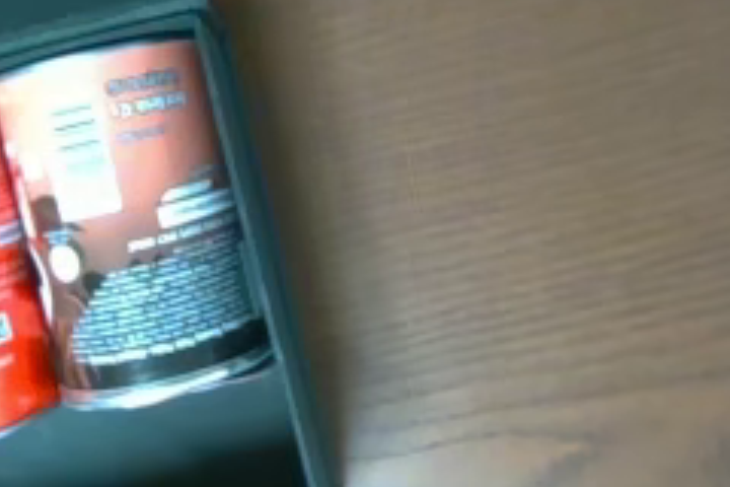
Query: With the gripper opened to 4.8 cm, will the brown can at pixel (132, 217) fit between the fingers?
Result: no
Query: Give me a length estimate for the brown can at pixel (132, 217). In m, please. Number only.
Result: 0.099
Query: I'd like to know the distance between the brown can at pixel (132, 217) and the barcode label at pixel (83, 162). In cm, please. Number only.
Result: 2.1
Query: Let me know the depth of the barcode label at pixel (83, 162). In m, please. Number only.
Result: 0.278
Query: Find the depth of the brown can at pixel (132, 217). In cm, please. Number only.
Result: 27.8
